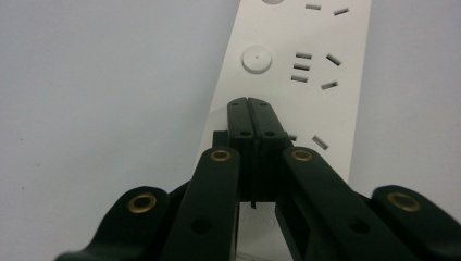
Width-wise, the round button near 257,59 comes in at 1.4 centimetres.
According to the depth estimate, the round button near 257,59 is 11.6 centimetres from the camera.
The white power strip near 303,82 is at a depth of 11.3 centimetres.
